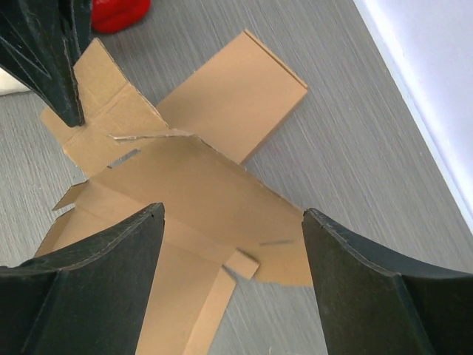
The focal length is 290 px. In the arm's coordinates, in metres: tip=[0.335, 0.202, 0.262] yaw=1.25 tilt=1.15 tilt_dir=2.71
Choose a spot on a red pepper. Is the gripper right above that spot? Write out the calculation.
Red pepper: at (112, 15)
Going straight down, the gripper lands at: (193, 236)
Gap right in the picture ≈ -0.123 m
Gap up in the picture ≈ 0.292 m
Picture right, in the arm's axes = (cos(yaw), sin(yaw)) = (cos(1.25), sin(1.25)) = (0.315, 0.949)
Picture up, in the arm's axes = (-sin(yaw), cos(yaw)) = (-0.949, 0.315)
Move = gap right × picture right + gap up × picture up = -0.123 × (0.315, 0.949) + 0.292 × (-0.949, 0.315) = (-0.316, -0.025) m
Target = tip + move = (0.335, 0.202) + (-0.316, -0.025) = (0.019, 0.177) m
Distance to move = √((-0.316)² + (-0.025)²) = 0.317 m
Lined up (within 0.02 m)? 0.317 ≥ 0.02, so no
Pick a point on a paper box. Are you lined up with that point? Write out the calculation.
Paper box: at (242, 103)
Going straight down, the gripper lands at: (193, 236)
Gap right in the picture ≈ 0.058 m
Gap up in the picture ≈ 0.181 m
Picture right, in the arm's axes = (cos(yaw), sin(yaw)) = (cos(1.25), sin(1.25)) = (0.315, 0.949)
Picture up, in the arm's axes = (-sin(yaw), cos(yaw)) = (-0.949, 0.315)
Move = gap right × picture right + gap up × picture up = 0.058 × (0.315, 0.949) + 0.181 × (-0.949, 0.315) = (-0.153, 0.112) m
Target = tip + move = (0.335, 0.202) + (-0.153, 0.112) = (0.182, 0.314) m
Distance to move = √((-0.153)² + 0.112²) = 0.190 m
Lined up (within 0.02 m)? 0.190 ≥ 0.02, so no
